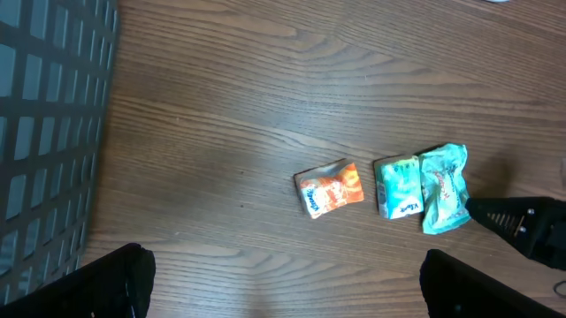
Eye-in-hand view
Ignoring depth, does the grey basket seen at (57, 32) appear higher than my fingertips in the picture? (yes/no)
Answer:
Yes.
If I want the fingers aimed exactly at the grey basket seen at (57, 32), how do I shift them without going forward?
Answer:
147 millimetres left; 65 millimetres up.
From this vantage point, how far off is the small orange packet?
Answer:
341 millimetres.
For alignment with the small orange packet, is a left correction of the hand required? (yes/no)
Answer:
No.
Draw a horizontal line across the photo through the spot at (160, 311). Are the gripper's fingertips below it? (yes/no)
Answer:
No.
